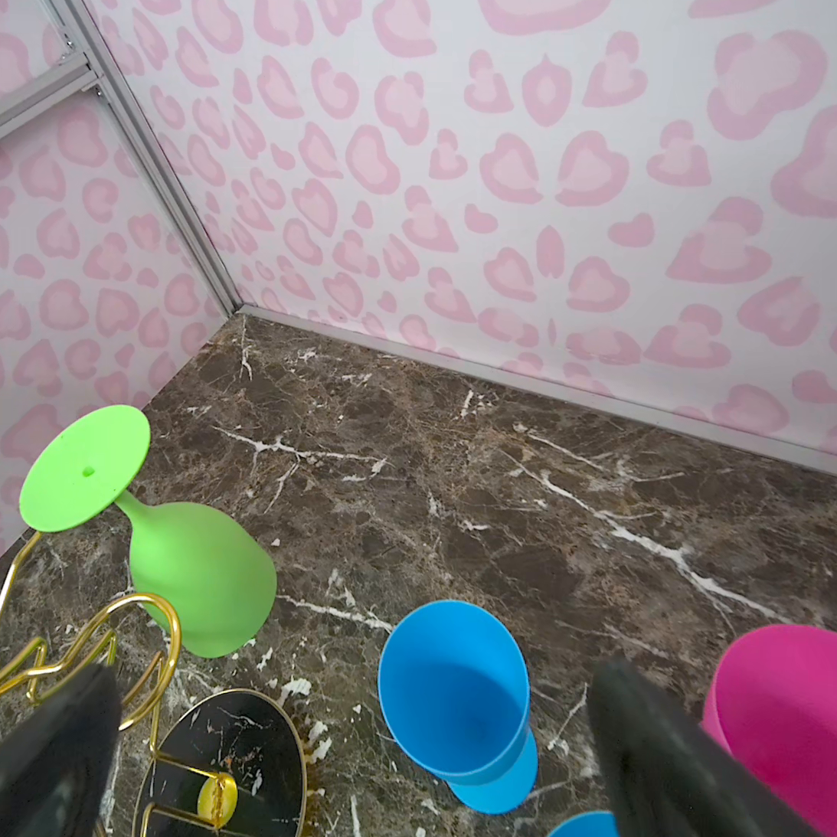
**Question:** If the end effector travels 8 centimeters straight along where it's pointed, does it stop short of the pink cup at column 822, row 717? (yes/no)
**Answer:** yes

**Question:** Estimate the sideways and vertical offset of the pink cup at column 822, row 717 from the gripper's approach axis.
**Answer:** 0.250 meters to the right / 0.175 meters down

